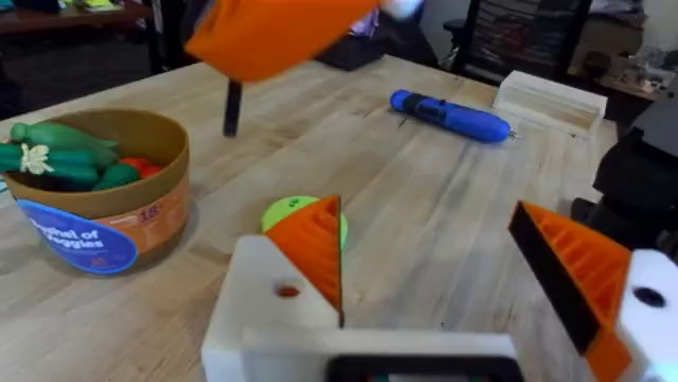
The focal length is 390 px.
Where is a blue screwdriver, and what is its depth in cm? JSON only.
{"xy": [450, 115], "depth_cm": 65.8}
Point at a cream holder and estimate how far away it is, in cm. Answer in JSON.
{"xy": [542, 107], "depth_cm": 76.1}
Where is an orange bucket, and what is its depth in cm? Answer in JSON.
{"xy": [107, 202], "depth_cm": 28.0}
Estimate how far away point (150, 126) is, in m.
0.385
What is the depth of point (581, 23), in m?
1.507
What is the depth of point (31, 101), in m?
2.258
